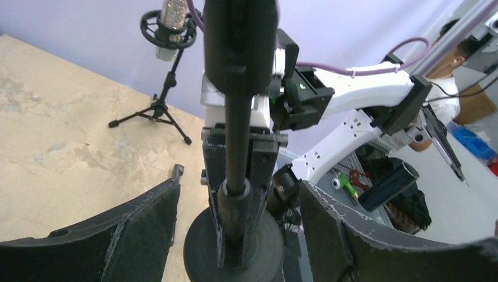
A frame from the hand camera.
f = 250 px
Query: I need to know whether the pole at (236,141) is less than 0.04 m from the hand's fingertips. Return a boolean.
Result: false
